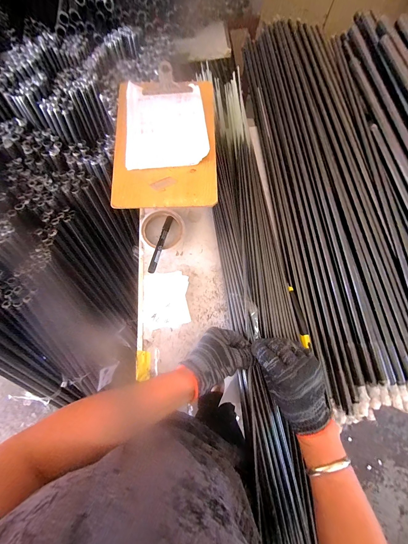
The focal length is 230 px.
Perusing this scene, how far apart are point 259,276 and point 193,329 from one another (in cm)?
17.1

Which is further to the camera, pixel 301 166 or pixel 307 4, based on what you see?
pixel 307 4

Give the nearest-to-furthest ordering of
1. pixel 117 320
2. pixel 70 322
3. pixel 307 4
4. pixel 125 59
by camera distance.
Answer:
pixel 125 59
pixel 70 322
pixel 117 320
pixel 307 4

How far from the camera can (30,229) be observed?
1.964ft

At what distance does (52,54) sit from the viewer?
1.997 ft

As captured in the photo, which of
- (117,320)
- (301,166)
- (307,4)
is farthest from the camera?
(307,4)

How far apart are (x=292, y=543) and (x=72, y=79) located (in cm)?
103.9

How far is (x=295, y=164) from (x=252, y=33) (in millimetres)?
547

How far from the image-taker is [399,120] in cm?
53.5

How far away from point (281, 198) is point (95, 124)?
21.47 inches

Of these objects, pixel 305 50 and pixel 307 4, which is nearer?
pixel 305 50

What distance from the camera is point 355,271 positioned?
0.459 meters

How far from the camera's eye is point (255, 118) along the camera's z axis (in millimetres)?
594

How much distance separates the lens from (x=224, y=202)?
486 mm

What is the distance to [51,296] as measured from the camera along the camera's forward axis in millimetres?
645

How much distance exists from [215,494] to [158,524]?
0.296 ft

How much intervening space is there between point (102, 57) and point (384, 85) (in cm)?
71.0

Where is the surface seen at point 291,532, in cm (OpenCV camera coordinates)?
(12.4, 36.8, 33.2)

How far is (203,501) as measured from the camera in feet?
0.756

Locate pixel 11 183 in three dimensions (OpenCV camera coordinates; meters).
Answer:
(-0.528, -0.242, 0.646)

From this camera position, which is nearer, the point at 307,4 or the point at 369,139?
the point at 369,139

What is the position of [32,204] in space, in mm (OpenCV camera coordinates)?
(-469, -184, 643)

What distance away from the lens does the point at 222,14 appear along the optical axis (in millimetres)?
637
